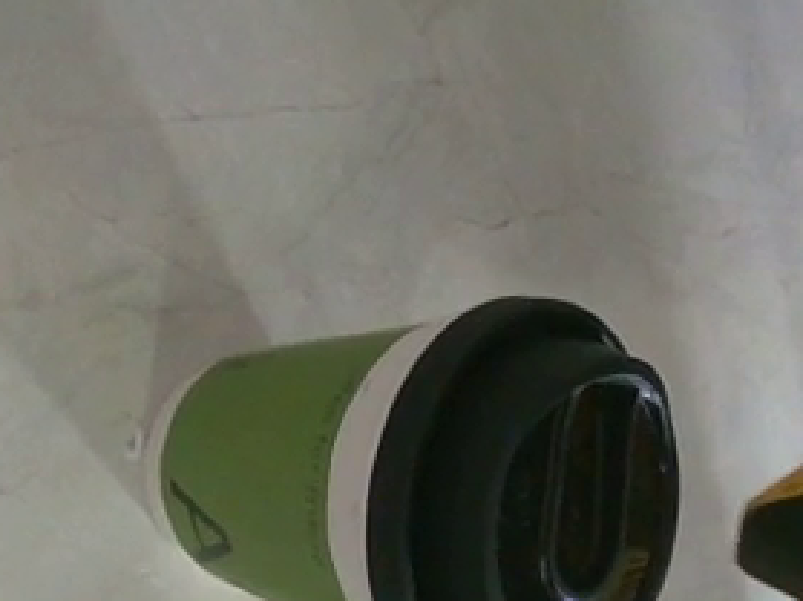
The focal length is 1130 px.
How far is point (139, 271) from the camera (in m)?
0.304
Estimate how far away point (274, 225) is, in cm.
33.2
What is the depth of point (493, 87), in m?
0.388
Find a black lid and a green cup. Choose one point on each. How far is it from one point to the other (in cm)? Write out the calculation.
Black lid: pixel (522, 536), depth ≈ 22.7 cm
Green cup: pixel (450, 493), depth ≈ 22.4 cm
Difference in the image plane ≈ 1.7 cm
Depth difference = 22.7 - 22.4 = 0.3 cm
Distance = √(difference in the image plane² + depth difference²) = √(1.7² + 0.3²) = 1.7 cm
